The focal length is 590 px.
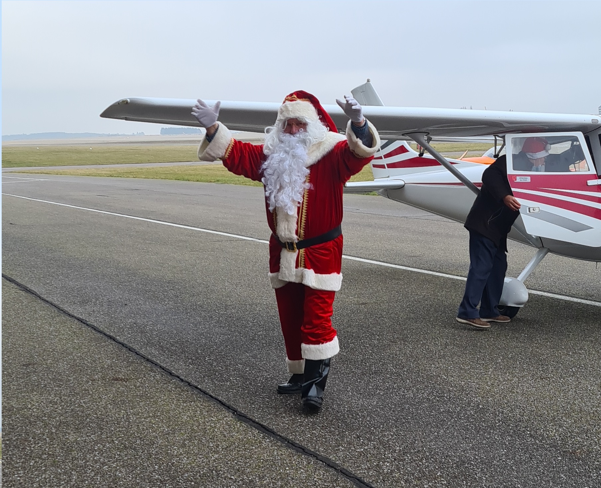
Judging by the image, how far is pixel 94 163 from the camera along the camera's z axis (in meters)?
45.8

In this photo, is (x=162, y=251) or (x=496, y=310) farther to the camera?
(x=162, y=251)

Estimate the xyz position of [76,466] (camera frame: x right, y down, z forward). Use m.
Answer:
(-1.05, 1.04, 2.77)

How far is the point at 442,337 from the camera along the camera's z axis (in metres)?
4.77

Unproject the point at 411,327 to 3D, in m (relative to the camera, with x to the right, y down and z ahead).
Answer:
(0.94, 0.71, 5.04)

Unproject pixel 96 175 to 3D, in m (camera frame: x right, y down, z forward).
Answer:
(-9.87, -3.33, 28.73)

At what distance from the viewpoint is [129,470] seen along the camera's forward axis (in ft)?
8.99

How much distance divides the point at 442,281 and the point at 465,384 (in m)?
3.03

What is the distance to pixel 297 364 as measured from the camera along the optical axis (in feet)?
12.2

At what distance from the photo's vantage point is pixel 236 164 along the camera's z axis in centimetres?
355

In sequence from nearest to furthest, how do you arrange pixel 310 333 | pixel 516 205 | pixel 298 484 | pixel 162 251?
pixel 298 484, pixel 310 333, pixel 516 205, pixel 162 251

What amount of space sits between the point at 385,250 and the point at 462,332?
12.5ft

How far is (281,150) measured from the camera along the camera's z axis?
349cm

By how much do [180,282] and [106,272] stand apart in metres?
1.07

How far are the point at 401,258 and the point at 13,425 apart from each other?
5.77 metres

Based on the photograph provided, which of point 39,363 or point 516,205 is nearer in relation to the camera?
point 39,363

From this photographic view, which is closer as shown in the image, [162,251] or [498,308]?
[498,308]

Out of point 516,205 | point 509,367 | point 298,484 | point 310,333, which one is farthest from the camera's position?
point 516,205

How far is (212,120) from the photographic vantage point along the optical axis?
3.52 m

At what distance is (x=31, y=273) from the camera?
6867mm

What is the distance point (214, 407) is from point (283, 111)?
1.78 meters

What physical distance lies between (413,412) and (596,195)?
9.31 ft

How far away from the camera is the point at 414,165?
27.2 feet
